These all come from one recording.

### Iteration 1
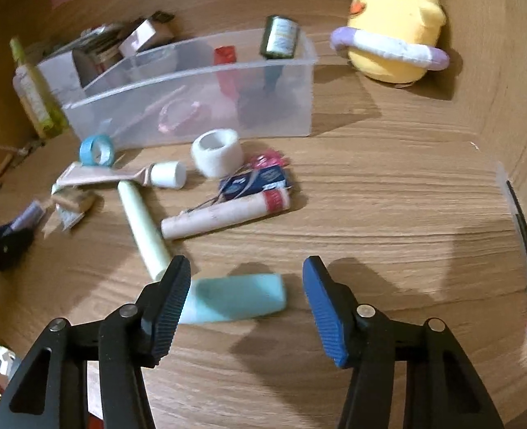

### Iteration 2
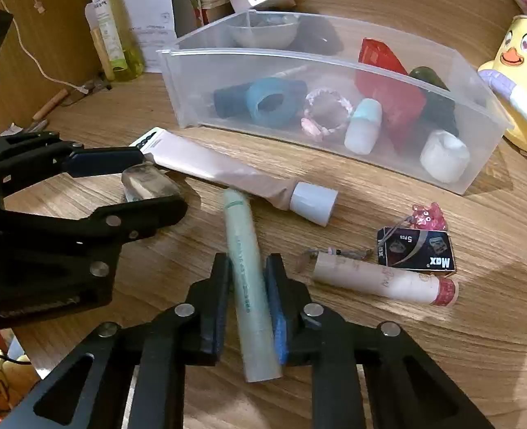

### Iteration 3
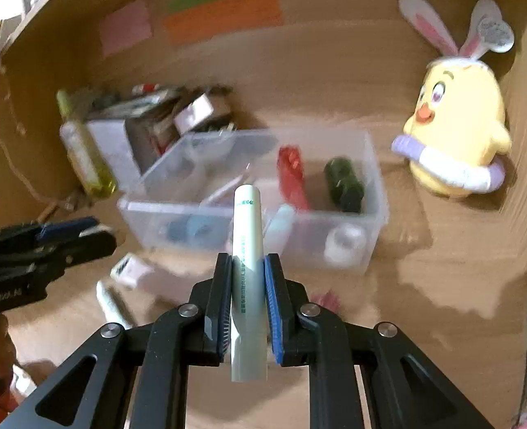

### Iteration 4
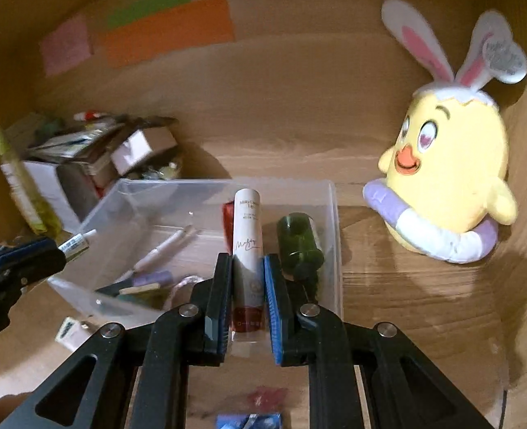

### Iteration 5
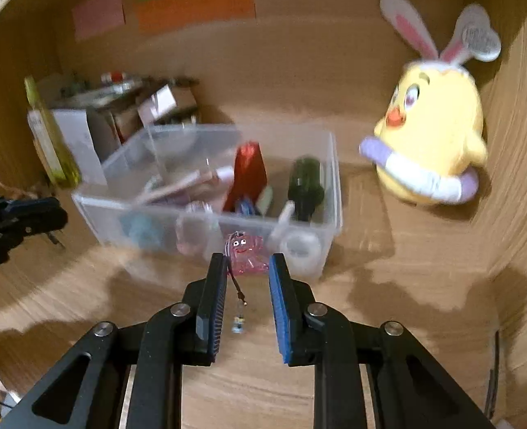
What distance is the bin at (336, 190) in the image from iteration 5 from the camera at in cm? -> 20
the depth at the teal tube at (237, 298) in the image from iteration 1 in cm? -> 12
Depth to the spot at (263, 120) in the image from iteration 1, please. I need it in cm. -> 21
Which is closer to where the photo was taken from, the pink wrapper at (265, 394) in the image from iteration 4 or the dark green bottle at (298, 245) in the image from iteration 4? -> pink wrapper
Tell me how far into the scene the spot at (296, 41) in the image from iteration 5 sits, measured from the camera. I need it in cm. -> 30
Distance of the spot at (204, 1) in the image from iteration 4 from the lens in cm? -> 22
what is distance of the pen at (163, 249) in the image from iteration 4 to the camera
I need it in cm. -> 28
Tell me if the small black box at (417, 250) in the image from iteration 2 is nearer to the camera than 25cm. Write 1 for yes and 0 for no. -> 1
